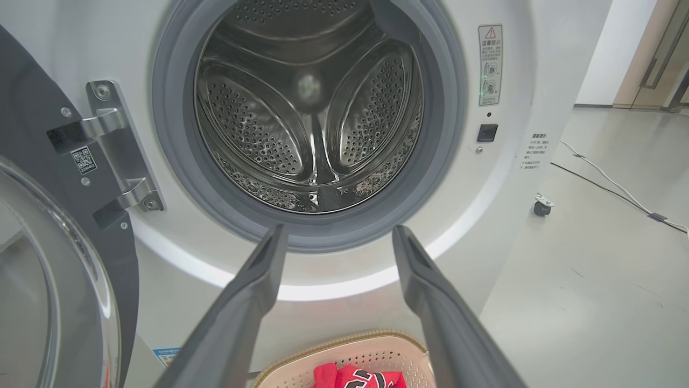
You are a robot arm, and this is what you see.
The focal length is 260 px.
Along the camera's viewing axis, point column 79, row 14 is 18 centimeters out.
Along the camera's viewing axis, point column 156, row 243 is 30 centimeters out.
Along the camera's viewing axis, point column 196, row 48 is 22 centimeters out.
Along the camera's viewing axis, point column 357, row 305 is 41 centimeters out.
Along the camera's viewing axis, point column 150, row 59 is 21 centimeters out.
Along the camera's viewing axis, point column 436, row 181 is 30 centimeters out.
